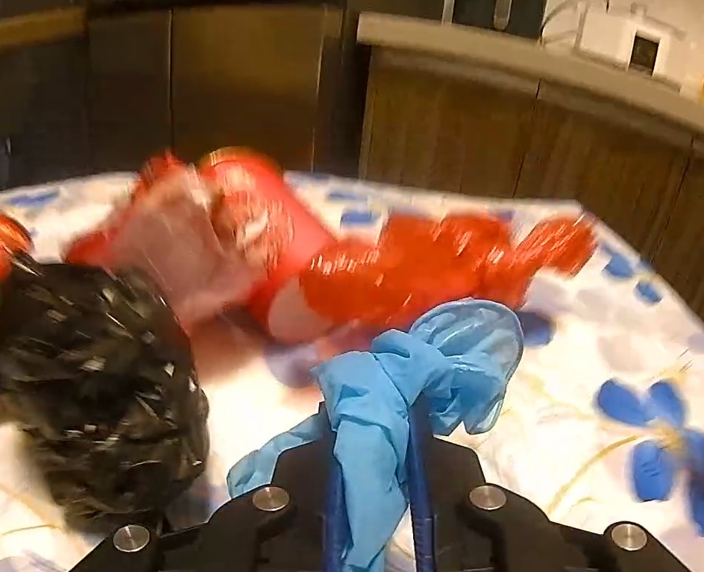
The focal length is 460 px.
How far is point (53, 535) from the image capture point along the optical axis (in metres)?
0.12

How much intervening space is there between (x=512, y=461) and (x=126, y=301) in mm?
153

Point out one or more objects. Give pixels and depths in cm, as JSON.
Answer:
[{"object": "blue rubber glove", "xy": [380, 408], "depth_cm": 10.3}, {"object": "crumpled black bag", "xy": [97, 377], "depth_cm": 10.1}, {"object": "floral tablecloth", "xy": [640, 482], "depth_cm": 15.9}, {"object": "red plastic bag", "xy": [432, 258], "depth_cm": 19.8}]

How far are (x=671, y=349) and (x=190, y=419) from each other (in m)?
0.30

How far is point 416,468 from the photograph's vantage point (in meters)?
0.09

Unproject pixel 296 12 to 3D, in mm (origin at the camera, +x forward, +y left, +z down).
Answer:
(685, 100, -467)

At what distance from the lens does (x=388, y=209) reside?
0.39m

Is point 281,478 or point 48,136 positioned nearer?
point 281,478

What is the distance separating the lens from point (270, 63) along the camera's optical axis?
0.75 metres

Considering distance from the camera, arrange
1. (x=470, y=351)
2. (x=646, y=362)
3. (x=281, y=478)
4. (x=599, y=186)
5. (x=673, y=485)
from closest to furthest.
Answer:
(x=281, y=478) → (x=470, y=351) → (x=673, y=485) → (x=646, y=362) → (x=599, y=186)

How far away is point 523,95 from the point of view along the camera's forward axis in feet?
2.36

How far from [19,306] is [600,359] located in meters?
0.26

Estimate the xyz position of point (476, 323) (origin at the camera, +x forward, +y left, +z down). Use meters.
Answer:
(0.134, -0.037, 0.011)

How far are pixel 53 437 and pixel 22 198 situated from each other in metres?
0.38

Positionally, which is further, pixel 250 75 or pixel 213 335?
pixel 250 75

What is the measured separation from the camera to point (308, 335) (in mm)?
217

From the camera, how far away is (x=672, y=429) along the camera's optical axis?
18.8 cm

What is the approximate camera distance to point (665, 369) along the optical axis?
0.773ft
